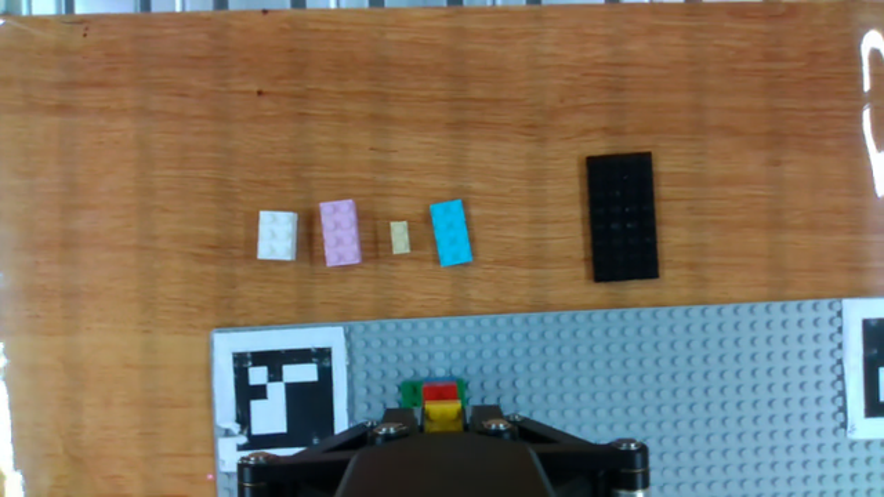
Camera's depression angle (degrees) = 89
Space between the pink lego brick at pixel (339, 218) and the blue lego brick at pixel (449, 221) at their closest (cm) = 3.6
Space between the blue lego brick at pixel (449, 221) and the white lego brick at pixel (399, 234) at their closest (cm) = 1.2
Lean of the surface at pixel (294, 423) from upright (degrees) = 89
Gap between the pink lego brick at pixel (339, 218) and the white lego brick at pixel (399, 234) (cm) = 1.5
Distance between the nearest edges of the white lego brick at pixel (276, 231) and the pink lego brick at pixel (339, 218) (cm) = 1.3
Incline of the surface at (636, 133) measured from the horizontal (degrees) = 0
